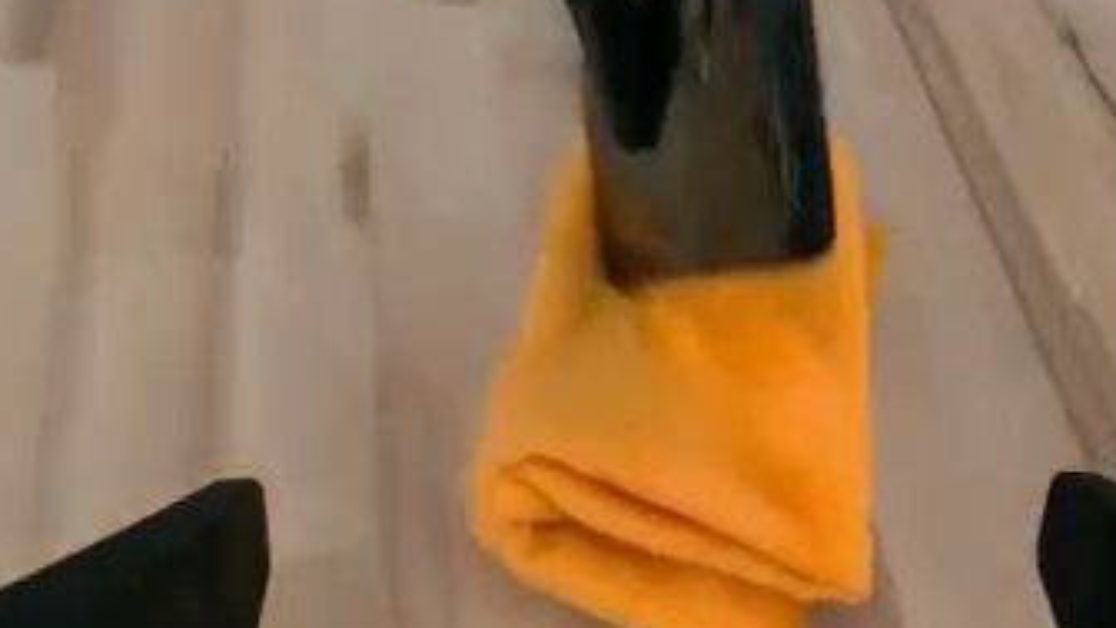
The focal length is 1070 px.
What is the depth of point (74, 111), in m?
0.375
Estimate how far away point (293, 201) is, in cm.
35.8
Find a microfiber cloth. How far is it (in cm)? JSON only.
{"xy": [672, 456], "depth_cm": 27.6}
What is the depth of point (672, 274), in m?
0.302
